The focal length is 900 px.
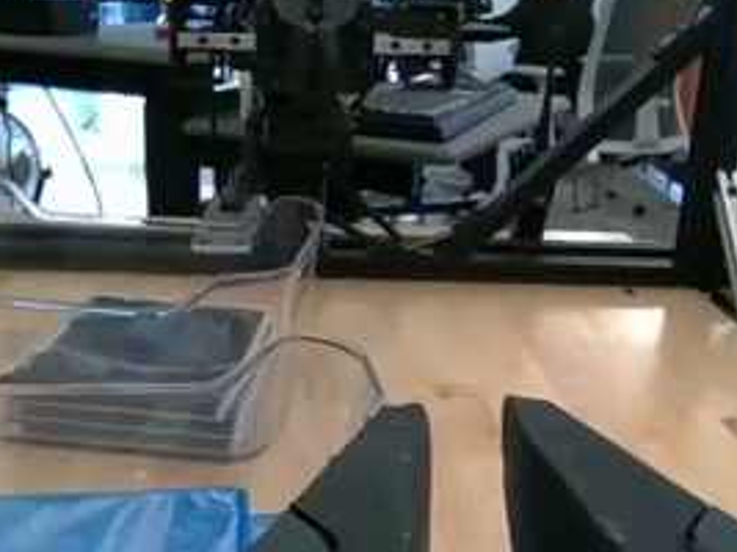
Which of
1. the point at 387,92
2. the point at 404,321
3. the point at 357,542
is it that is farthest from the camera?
the point at 387,92

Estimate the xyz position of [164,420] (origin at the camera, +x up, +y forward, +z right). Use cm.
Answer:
(-7.6, 46.9, -10.7)

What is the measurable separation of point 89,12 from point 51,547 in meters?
0.978

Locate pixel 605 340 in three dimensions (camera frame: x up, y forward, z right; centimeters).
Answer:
(-4.7, 64.8, 17.2)

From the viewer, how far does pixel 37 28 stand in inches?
44.73

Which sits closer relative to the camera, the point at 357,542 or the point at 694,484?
the point at 357,542

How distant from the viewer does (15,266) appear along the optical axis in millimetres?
725

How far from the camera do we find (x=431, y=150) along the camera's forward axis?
0.933m

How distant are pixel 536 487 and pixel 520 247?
708 mm

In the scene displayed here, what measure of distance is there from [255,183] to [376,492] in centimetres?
68.0

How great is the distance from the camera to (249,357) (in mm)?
497

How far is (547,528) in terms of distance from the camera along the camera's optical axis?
8.7 centimetres

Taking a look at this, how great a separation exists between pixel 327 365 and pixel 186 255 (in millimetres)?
203

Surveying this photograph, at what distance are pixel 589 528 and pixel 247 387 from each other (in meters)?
0.411

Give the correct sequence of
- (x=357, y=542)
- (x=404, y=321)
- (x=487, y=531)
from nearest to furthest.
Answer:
1. (x=357, y=542)
2. (x=487, y=531)
3. (x=404, y=321)

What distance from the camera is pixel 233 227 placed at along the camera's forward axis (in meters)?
0.751

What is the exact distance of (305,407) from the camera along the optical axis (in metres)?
0.528

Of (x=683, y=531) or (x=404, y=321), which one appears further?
(x=404, y=321)

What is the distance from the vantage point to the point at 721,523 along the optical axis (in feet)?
0.238

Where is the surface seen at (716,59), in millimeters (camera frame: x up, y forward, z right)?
(173, 708, 277)

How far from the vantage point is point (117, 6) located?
125.5 centimetres

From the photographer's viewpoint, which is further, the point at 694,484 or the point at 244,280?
the point at 244,280

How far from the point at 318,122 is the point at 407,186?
0.275 m
